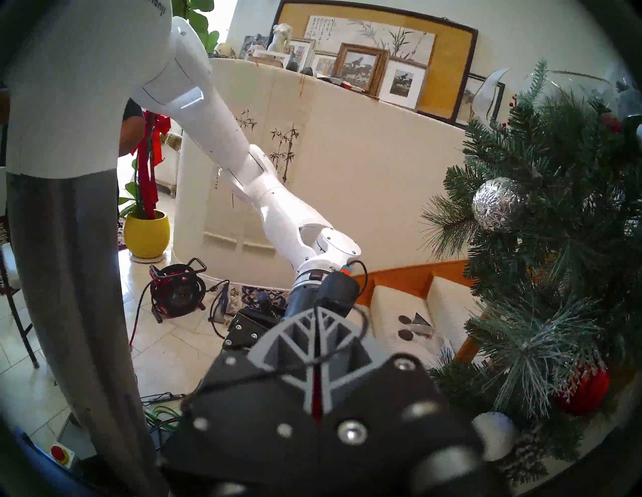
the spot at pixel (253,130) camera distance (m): 1.38
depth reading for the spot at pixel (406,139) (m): 1.46
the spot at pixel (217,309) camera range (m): 1.52
